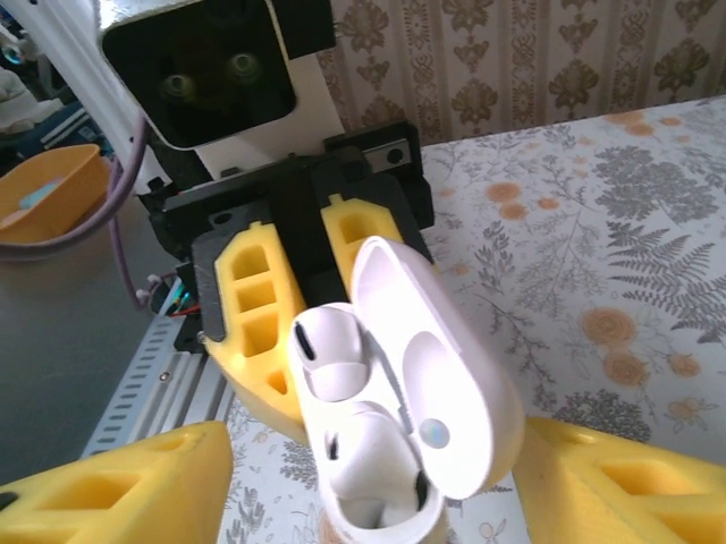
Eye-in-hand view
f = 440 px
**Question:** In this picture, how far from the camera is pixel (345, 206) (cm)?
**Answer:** 13.5

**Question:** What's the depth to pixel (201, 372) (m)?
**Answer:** 0.427

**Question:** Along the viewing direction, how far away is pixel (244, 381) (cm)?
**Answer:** 11.0

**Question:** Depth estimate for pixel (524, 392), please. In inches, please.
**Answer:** 13.2

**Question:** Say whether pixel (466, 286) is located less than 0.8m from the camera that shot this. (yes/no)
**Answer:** Yes.

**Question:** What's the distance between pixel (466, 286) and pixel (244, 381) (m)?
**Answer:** 0.341

